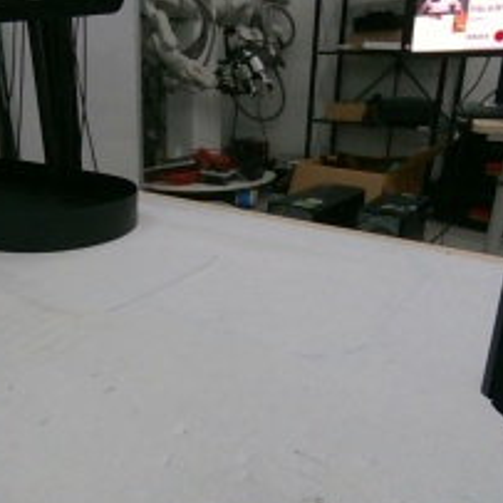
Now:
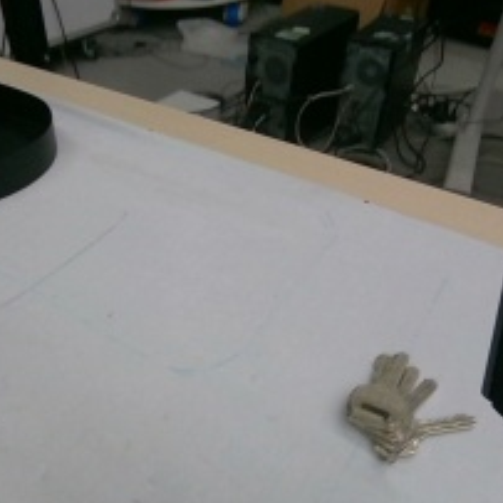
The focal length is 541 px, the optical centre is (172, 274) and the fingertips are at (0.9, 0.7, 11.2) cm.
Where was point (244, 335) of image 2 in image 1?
[366, 333]
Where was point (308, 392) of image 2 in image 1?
[452, 371]
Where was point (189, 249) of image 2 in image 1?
[287, 278]
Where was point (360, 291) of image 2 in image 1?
[472, 305]
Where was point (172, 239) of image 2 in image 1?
[267, 272]
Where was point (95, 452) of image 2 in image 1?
[237, 413]
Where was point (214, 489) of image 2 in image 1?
[382, 443]
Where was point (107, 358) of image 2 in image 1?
[228, 346]
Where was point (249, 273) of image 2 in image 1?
[353, 294]
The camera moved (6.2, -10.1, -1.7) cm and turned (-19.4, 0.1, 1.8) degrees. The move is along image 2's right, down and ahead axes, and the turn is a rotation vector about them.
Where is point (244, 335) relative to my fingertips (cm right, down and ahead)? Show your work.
Match in image 1: (366, 333)
Lens distortion: small
With the camera's turn undone = (366, 333) rotated by (19.4, -0.1, -1.8) degrees = (368, 141)
Disparity in y = 141 - 335 = -194 px
Pixels from centre = 141 - 274 = -133 px
Depth = (focal length * move down - pixels from centre * move ahead) / disparity = (541 * (-10.1) - (-133) * (-1.7)) / (-194) = (-5464.1 - 226.1) / (-194) = -5690.2 / (-194) = 29.3 cm
Right of the camera = (x - centre x) * depth / focal length = (244 - 172) * 29.3 / 541 = 3.9 cm
Down from the camera = (y - centre y) * depth / focal length = (335 - 274) * 29.3 / 541 = 3.3 cm
From the fingertips = (right, down, depth) - fingertips = (3.9, 3.3, 29.3) - (0.9, 0.7, 11.2) = (3.0, 2.6, 18.1) cm
Between the fingers? no
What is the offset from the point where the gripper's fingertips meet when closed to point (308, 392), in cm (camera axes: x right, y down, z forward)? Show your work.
Match in image 1: (452, 371)
Lens distortion: small
With the camera's turn undone = (452, 371) rotated by (19.4, -0.1, -1.8) degrees = (451, 177)
Disparity in y = 177 - 392 = -215 px
Pixels from centre = 177 - 274 = -97 px
Depth = (focal length * move down - pixels from centre * move ahead) / disparity = (541 * (-10.1) - (-97) * (-1.7)) / (-215) = (-5464.1 - 164.9) / (-215) = -5629 / (-215) = 26.2 cm
Right of the camera = (x - centre x) * depth / focal length = (308 - 172) * 26.2 / 541 = 6.6 cm
Down from the camera = (y - centre y) * depth / focal length = (392 - 274) * 26.2 / 541 = 5.7 cm
From the fingertips = (right, down, depth) - fingertips = (6.6, 5.7, 26.2) - (0.9, 0.7, 11.2) = (5.7, 5.0, 15.0) cm
Between the fingers? no
